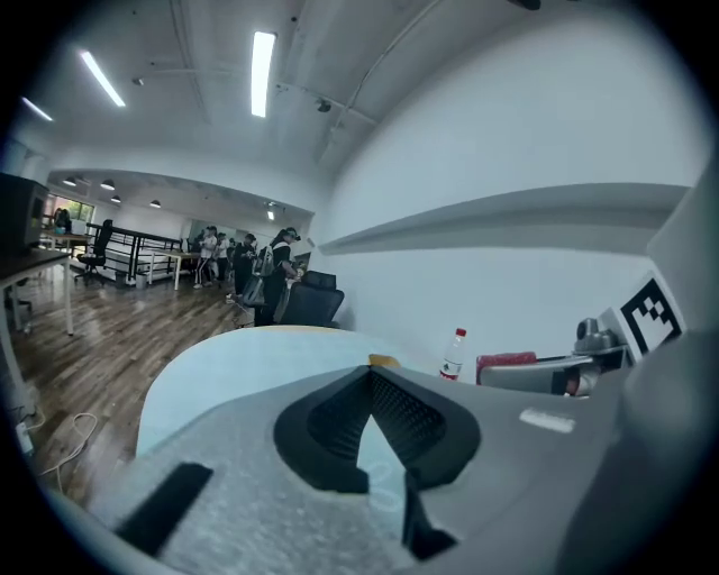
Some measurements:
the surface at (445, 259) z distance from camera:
87.0 centimetres
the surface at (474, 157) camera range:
58.5 centimetres
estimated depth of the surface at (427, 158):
86.1 centimetres
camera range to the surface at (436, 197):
77.7 centimetres
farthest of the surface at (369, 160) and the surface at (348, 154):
the surface at (348, 154)
